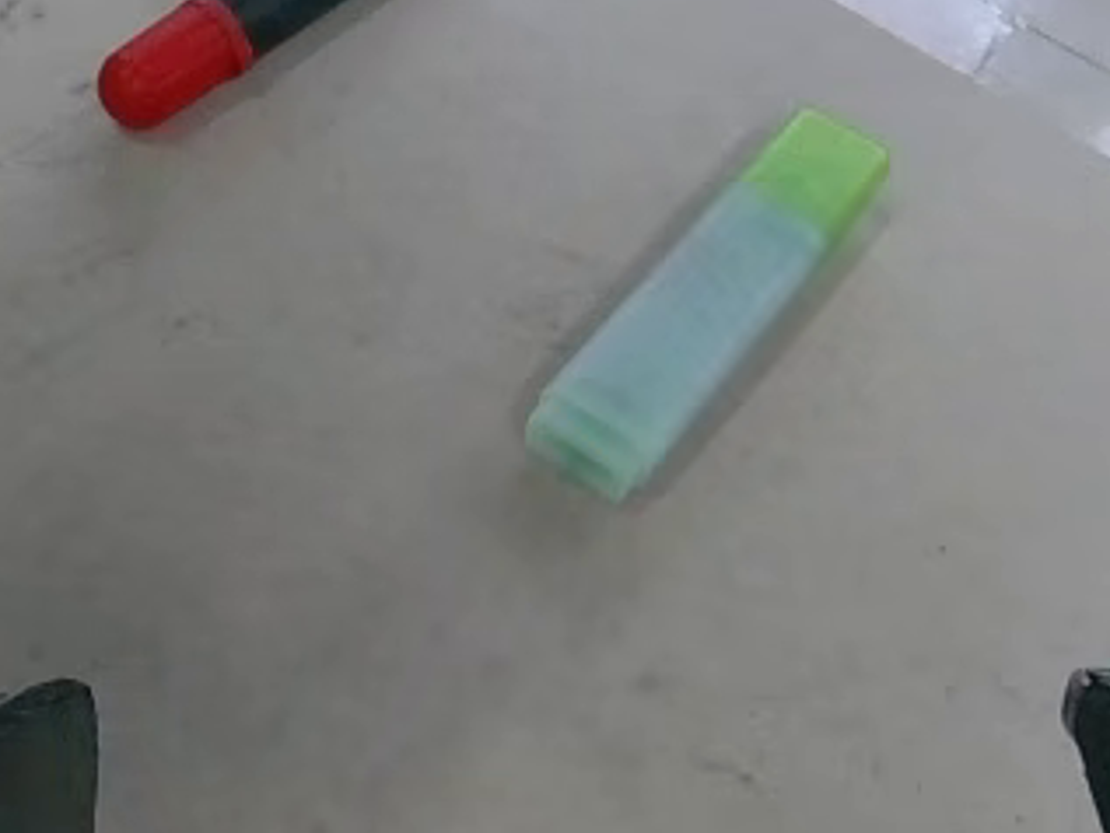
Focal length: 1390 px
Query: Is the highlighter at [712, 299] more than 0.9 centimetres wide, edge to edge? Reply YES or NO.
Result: YES.
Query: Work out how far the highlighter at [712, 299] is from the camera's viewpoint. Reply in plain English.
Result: The highlighter at [712, 299] sits 0.234 metres from the camera.
